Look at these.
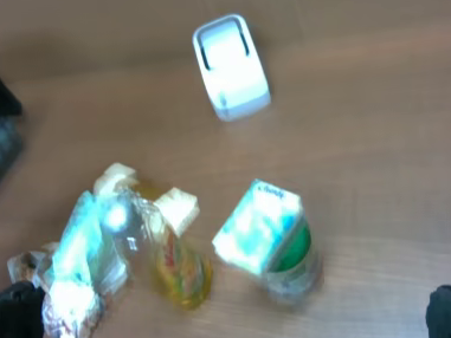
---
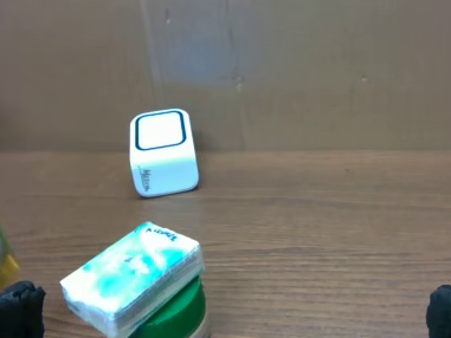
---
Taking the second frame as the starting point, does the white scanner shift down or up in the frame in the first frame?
up
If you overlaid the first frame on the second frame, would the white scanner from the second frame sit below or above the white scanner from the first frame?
below
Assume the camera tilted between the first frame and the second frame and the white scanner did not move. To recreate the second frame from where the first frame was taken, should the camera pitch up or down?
up
